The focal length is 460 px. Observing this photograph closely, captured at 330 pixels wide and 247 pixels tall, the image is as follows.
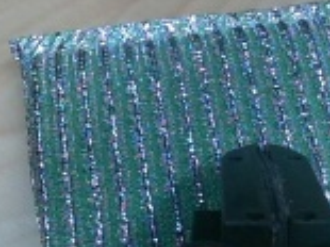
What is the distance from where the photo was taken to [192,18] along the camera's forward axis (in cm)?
14.7

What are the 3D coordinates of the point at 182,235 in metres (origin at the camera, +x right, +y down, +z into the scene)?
(0.004, 0.025, 0.103)

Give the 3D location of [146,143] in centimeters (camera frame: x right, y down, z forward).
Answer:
(-0.5, 0.6, 13.1)

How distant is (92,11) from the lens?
152 millimetres

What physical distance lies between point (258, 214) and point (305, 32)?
82mm

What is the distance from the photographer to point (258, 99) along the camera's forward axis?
12.9cm

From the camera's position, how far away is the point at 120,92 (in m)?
0.138

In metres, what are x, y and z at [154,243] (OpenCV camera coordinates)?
(-0.002, 0.028, 0.107)

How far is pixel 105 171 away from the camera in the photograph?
0.129 m

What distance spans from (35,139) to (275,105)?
67 millimetres

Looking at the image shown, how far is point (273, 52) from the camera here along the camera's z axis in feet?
0.462

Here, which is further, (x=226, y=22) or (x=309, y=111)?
(x=226, y=22)

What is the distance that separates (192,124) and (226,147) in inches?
0.70

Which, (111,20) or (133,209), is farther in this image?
(111,20)

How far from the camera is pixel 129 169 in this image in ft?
0.421

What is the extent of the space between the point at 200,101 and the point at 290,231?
6.5 cm

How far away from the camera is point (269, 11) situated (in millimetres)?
147

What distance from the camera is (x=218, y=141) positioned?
120 mm

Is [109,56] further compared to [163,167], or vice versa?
[109,56]

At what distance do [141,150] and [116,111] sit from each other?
1.4 centimetres

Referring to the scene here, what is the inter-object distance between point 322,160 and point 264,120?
0.018 meters
